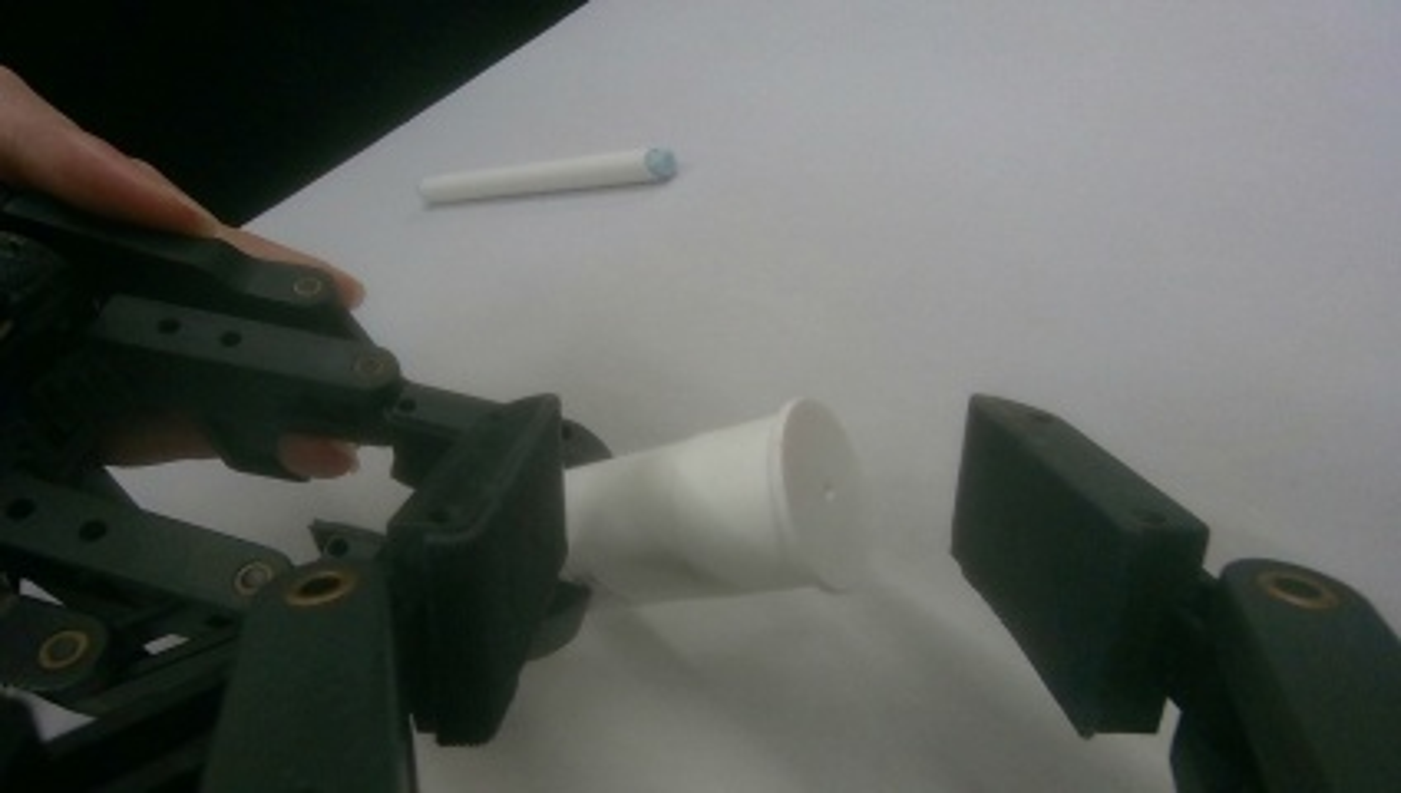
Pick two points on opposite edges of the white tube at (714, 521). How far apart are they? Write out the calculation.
Actual size ≈ 2.2 cm
Opposite edges: (707, 435), (720, 593)
Size in the image = √((720 − 707)² + (593 − 435)²) = 159 px
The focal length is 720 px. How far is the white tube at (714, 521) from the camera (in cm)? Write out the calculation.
Distance from the camera = focal length × actual size / size in the image = 720 × 2.2 / 159 = 10.0 cm
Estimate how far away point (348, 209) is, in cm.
38.9
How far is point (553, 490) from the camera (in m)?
0.090
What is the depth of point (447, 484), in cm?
7.4
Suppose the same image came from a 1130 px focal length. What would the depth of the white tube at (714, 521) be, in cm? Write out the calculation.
Distance from the camera = focal length × actual size / size in the image = 1130 × 2.2 / 159 = 15.6 cm
